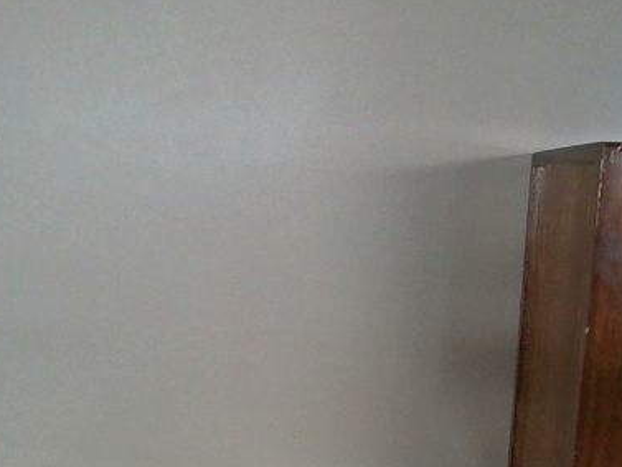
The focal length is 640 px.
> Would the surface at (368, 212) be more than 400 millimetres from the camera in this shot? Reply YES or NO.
YES
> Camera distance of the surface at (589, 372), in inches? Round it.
It's 15 inches away.
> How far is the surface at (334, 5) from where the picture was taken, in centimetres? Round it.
Approximately 59 centimetres.
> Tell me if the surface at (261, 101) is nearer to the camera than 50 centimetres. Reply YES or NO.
NO
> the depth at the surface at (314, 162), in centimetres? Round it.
Its depth is about 60 centimetres.
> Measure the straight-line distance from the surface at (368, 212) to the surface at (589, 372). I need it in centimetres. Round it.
27 centimetres or so.
